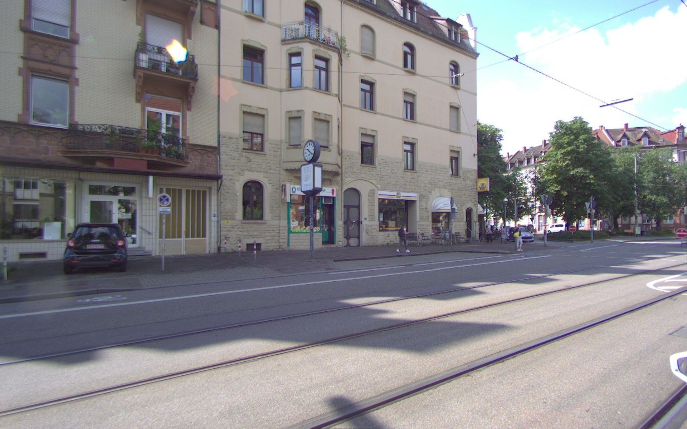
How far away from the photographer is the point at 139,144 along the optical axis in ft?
48.7

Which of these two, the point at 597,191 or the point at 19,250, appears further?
the point at 597,191

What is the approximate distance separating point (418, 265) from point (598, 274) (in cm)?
596

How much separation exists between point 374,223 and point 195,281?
1424 cm

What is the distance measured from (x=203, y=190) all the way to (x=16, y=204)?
847 cm

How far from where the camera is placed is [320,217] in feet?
70.1

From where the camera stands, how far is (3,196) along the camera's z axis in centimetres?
1567

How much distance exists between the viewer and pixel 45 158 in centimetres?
1371

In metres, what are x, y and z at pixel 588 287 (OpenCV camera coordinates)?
(5.54, 1.55, 8.06)

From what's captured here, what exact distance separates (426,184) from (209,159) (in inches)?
609

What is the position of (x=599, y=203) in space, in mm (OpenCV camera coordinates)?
(34047, -1707, 47333)

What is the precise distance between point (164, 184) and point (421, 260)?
40.6 feet

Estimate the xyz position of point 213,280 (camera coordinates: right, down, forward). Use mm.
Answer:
(-4048, 1864, 10745)

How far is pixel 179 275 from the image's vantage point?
11.1 m

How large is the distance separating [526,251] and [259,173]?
15.4 meters

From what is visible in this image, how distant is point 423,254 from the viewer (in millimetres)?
18604

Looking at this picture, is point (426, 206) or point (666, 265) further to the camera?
point (426, 206)

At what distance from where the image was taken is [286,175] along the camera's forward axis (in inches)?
768

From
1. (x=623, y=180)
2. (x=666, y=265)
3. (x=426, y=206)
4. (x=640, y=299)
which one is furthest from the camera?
(x=623, y=180)

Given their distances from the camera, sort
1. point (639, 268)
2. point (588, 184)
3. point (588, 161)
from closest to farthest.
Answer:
point (639, 268) < point (588, 184) < point (588, 161)

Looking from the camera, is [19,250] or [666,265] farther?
[19,250]

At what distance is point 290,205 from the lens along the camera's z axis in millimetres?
23574

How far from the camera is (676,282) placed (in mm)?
8682
